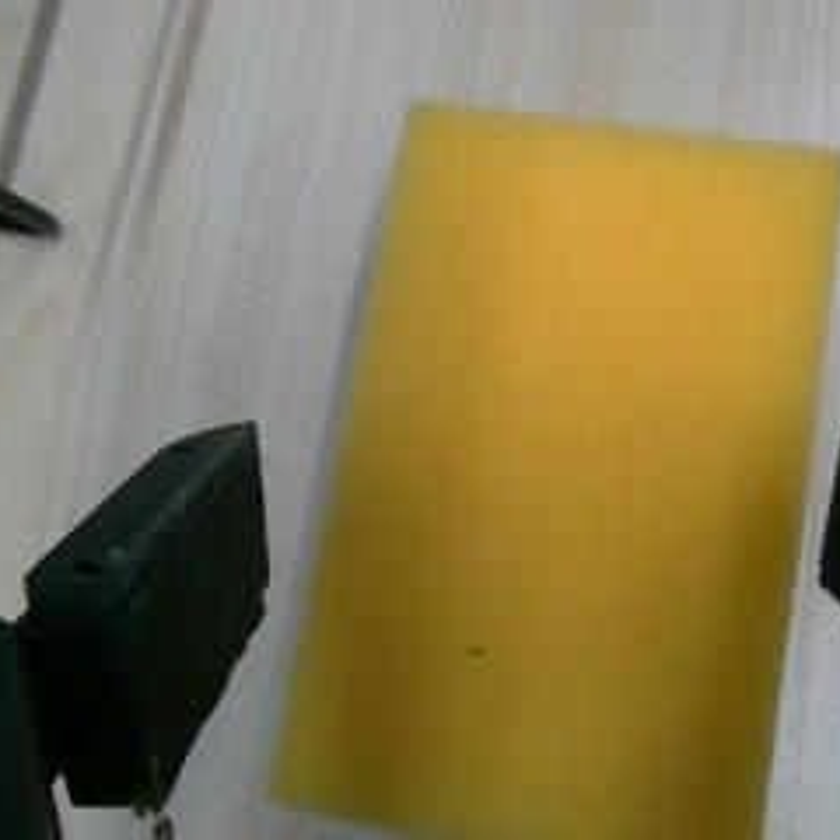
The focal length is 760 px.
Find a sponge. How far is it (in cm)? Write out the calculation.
Pixel: (586, 474)
Endpoints: (342, 456), (800, 516)
Apparent size = √((800 - 342)² + (516 - 456)²) = 462 px
Real size ≈ 6.8 cm
Distance = focal length × real size / apparent size = 760 × 6.8 / 462 = 11.2 cm
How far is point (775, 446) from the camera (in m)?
0.11
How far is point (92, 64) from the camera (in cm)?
16.7
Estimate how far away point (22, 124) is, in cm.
16.6
